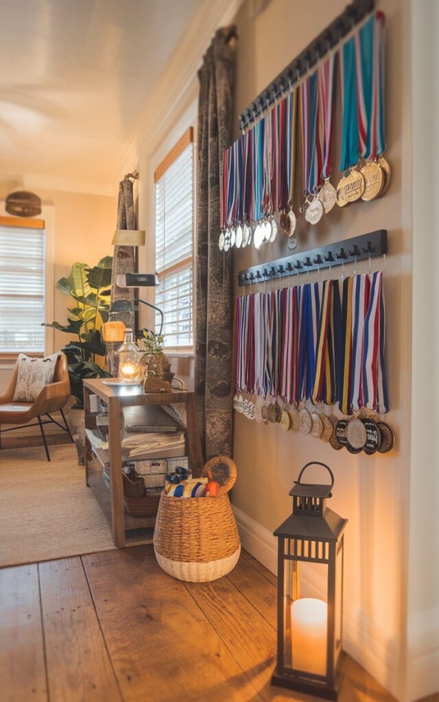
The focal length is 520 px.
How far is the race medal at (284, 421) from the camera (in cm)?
195.4
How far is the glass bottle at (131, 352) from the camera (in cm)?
311.1
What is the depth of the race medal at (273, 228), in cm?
199.6
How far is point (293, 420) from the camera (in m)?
1.91
